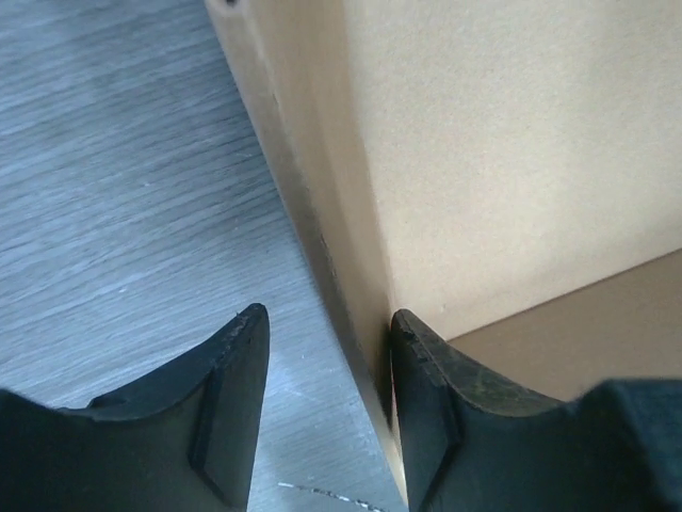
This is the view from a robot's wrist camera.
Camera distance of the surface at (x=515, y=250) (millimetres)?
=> 203 millimetres
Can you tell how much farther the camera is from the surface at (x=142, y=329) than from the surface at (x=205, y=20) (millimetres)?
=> 39 millimetres
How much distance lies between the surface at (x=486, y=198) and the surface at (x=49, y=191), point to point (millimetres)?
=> 160 millimetres
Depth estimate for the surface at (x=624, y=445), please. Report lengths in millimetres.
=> 34 millimetres
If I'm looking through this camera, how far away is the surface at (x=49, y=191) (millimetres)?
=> 150 millimetres
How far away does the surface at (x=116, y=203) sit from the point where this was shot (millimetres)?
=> 157 millimetres
